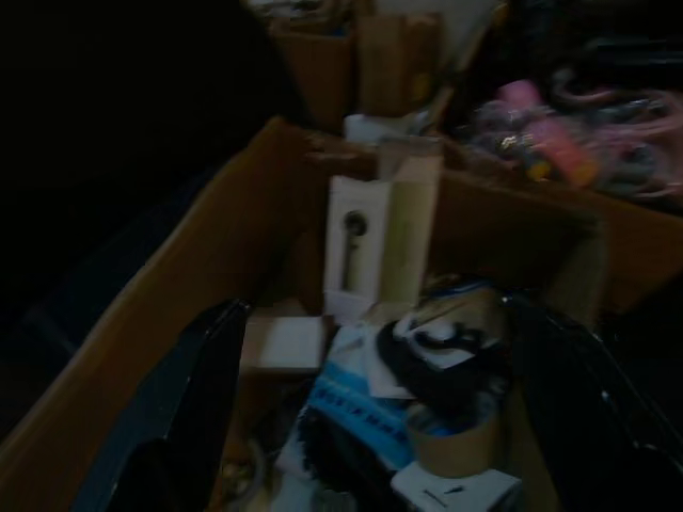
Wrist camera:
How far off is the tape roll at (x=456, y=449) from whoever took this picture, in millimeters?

Somewhere near 325 mm.

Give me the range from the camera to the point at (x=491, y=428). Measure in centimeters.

Looks like 34 cm.

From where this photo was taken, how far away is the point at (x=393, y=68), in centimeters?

About 92 cm.

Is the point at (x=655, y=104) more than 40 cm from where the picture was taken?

Yep.

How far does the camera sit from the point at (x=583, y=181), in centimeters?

The point at (x=583, y=181) sits about 64 cm away.

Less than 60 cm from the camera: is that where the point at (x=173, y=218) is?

Yep.

